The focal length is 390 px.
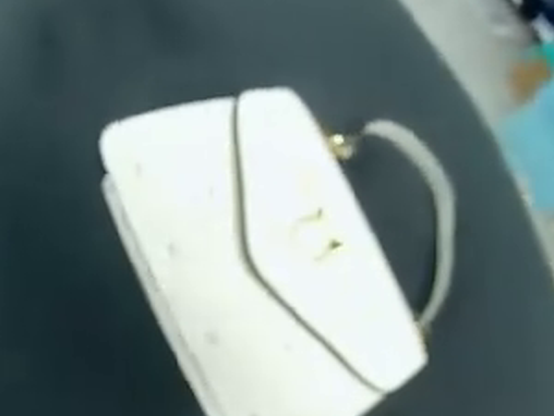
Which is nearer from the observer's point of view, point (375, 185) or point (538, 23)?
point (375, 185)

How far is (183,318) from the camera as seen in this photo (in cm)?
17.5

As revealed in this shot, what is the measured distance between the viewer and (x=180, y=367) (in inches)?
8.58

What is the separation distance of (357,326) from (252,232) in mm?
76

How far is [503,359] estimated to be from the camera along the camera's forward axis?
0.976 ft

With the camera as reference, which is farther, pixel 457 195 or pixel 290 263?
pixel 457 195

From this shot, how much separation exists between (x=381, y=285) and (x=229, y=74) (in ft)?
0.654

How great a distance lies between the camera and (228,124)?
0.219 m

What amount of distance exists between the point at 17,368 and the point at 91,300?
0.215 ft

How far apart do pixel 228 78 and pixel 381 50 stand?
0.167 metres

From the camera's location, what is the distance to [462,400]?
10.65 inches

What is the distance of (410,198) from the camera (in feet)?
1.034

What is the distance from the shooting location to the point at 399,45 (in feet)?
1.261

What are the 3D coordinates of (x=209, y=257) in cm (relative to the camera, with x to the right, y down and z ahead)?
(-3.3, 2.4, 18.8)

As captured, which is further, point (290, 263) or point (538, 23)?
point (538, 23)

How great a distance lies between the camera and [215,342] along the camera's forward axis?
0.576ft

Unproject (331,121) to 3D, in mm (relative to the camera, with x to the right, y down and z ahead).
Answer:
(43, -72, 316)

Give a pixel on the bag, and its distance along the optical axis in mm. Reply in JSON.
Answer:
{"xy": [266, 265], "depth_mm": 194}
